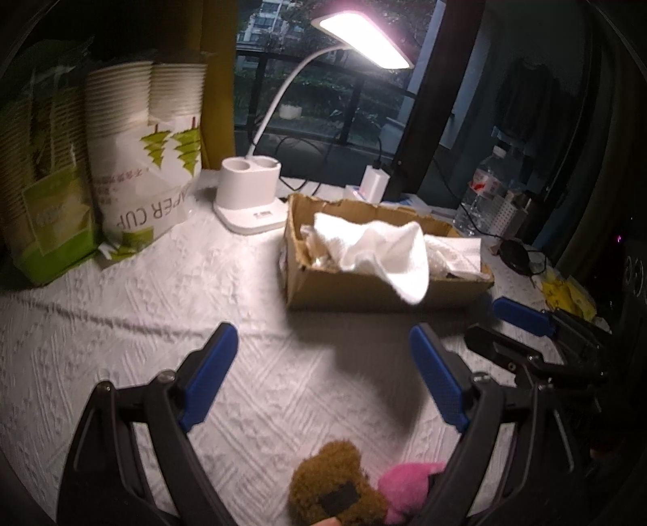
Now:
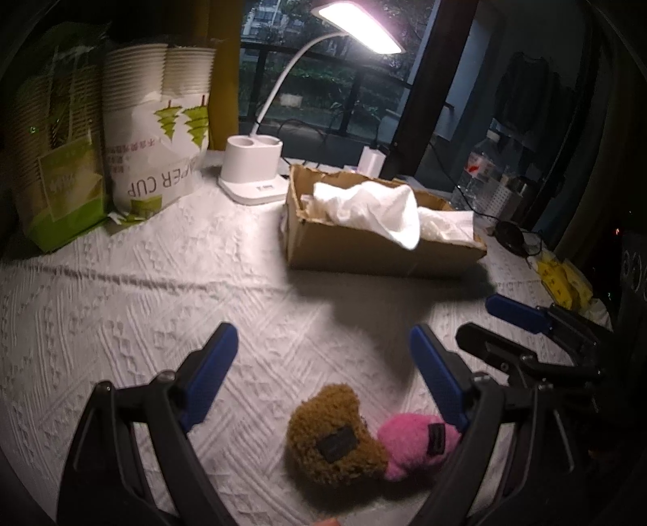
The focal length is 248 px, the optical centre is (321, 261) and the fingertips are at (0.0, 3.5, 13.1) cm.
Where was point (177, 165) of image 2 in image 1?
[168, 195]
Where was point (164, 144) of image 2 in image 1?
[153, 172]
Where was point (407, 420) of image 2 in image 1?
[408, 471]
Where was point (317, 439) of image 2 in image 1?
[320, 496]
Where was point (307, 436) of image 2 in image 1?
[310, 494]
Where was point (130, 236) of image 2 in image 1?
[121, 271]
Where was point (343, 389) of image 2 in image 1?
[345, 447]
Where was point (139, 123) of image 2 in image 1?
[125, 151]
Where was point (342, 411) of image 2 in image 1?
[344, 469]
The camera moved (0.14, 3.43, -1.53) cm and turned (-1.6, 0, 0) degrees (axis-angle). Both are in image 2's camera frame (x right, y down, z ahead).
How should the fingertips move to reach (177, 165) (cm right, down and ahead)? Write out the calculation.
Match in image 1: (168, 195)
Lens distortion: too large to triangulate
Depth ≈ 24.6 cm
Right of the camera ≈ -17.4 cm
Down from the camera ≈ -11.5 cm
From the fingertips = (right, down, depth) − fingertips = (-17.4, -11.5, 24.6) − (0.0, 3.5, 13.1) = (-17.4, -15.0, 11.5) cm
Would closing now pinch that exact spot? no
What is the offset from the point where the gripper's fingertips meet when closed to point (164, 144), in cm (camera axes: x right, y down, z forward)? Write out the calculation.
Match in image 1: (153, 172)
Lens distortion: too large to triangulate
Depth ≈ 21.6 cm
Right of the camera ≈ -17.7 cm
Down from the camera ≈ -13.1 cm
From the fingertips = (right, down, depth) − fingertips = (-17.7, -13.1, 21.6) − (0.0, 3.5, 13.1) = (-17.7, -16.6, 8.5) cm
Would closing now pinch that exact spot? no
